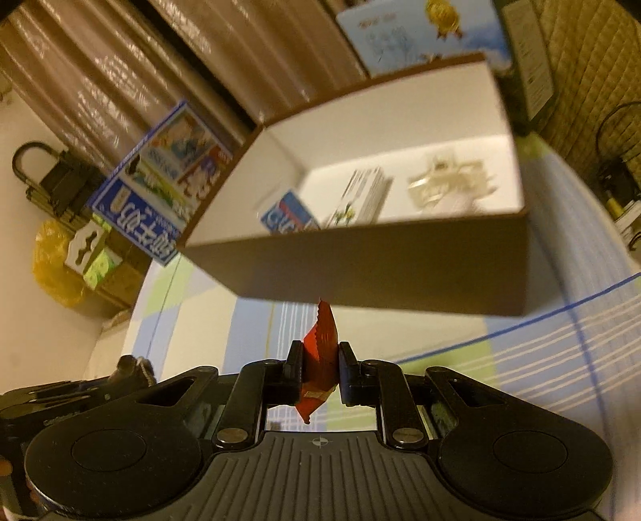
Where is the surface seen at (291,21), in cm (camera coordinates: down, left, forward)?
(-114.4, 12.8, 97.2)

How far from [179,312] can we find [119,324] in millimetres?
1220

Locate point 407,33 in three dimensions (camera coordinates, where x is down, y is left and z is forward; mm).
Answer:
(-319, -115, 283)

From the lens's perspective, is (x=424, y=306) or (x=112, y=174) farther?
(x=112, y=174)

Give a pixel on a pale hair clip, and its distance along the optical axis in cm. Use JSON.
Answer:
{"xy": [448, 178], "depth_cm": 26.1}

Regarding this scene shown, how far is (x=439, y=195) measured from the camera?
27.8 centimetres

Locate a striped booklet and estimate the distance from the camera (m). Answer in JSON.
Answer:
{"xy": [360, 196], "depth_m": 0.336}

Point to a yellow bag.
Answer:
(56, 265)

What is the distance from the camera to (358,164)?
424 mm

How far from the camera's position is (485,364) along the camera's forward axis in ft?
0.65

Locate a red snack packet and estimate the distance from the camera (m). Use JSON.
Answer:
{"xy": [320, 341], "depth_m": 0.124}

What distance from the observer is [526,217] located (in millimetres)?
118

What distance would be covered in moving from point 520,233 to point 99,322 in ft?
6.73

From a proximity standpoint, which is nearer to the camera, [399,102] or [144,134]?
[399,102]

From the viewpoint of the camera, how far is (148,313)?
541mm

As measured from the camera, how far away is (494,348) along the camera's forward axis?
0.20m

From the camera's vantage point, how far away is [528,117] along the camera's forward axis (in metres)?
0.26

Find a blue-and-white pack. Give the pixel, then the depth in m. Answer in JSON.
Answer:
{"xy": [286, 219], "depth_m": 0.331}

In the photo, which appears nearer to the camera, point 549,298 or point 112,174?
point 549,298

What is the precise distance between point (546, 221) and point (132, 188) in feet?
2.10

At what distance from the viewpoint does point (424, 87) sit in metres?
0.29

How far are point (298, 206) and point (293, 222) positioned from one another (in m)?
0.02
